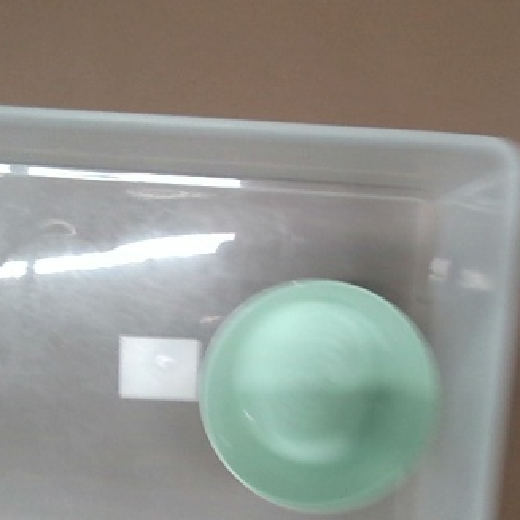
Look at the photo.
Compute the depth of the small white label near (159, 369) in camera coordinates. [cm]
The depth is 35.6 centimetres.
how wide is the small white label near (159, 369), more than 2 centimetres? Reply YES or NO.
YES.
